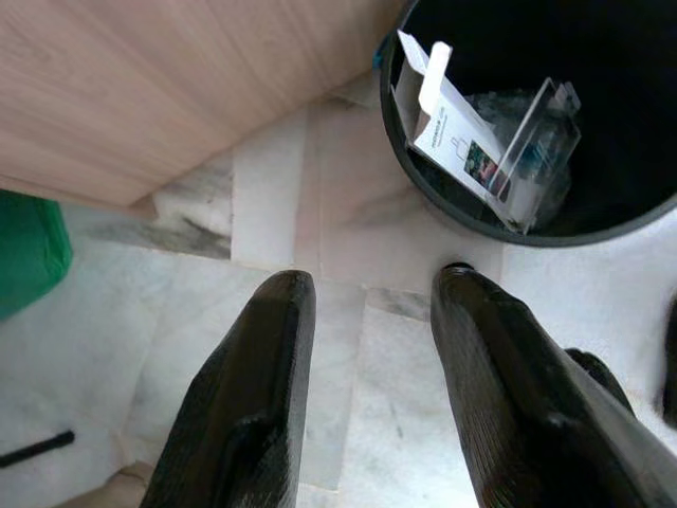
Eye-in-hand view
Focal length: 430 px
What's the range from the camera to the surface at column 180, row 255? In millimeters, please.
Around 739 mm
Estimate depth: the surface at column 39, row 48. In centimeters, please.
Around 33.8 cm
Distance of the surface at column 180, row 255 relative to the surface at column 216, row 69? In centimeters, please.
Around 37.1 cm
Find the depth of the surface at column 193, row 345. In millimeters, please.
Around 728 mm
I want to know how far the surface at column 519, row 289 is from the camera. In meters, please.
Around 0.617 m
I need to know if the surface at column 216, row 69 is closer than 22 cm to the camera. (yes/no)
No
